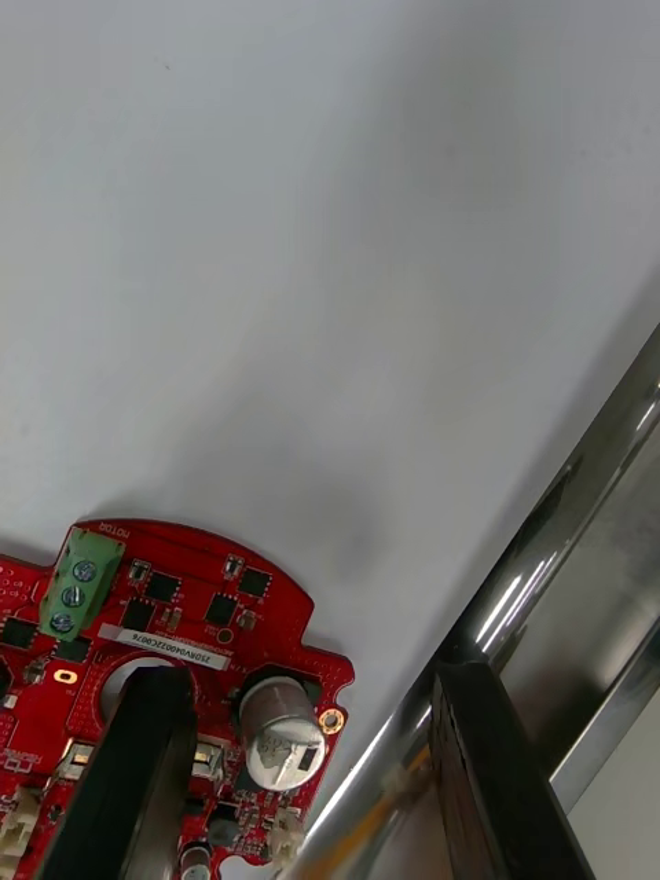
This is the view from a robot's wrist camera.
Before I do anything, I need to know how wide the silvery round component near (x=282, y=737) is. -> 0.6 inches
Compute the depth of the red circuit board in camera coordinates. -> 4.2 inches
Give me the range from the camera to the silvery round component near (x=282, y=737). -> 4.0 inches
